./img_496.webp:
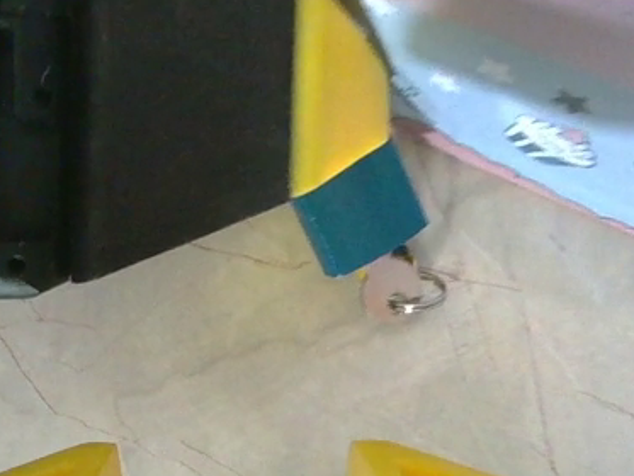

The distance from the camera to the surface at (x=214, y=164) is 9.9 cm.
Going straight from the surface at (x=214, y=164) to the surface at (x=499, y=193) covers 8.6 cm.
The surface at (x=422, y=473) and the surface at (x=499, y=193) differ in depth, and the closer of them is the surface at (x=422, y=473).
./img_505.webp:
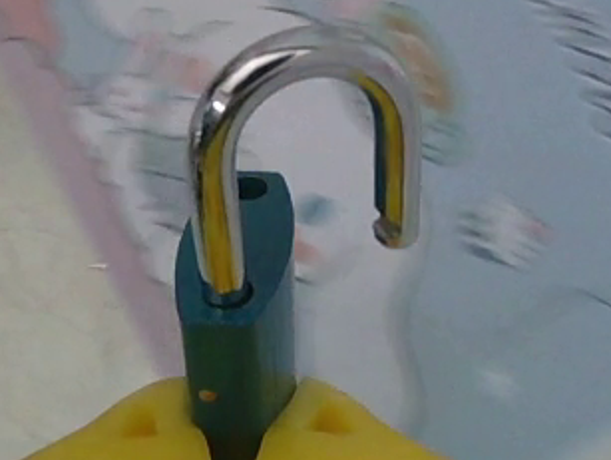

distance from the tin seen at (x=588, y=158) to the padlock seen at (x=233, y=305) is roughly 11.5 cm
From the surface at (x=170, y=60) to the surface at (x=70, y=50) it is 2.4 cm.
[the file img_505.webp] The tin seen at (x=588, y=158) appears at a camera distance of 17.0 cm.
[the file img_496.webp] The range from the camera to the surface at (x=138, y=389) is 16.4 cm.
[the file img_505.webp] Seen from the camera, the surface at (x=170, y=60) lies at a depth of 17.4 cm.
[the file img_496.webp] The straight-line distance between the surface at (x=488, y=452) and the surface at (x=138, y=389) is 8.3 cm.
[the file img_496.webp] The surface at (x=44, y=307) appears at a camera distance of 17.5 cm.
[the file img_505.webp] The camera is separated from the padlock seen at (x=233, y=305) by 7.8 cm.
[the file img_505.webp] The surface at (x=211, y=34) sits 17.5 cm from the camera.
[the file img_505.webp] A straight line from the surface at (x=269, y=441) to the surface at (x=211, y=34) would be 11.6 cm long.
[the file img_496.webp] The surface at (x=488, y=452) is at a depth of 14.8 cm.
